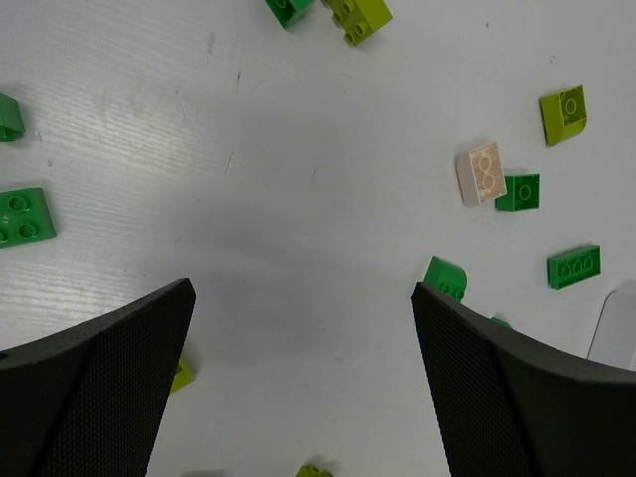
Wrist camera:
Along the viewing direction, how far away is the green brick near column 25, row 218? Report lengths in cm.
22.5 cm
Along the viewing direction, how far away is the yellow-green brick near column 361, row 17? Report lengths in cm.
26.6 cm
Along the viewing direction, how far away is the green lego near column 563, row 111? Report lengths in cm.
35.1 cm
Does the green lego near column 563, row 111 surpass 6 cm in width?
no
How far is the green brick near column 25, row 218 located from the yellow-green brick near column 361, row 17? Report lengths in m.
0.249 m
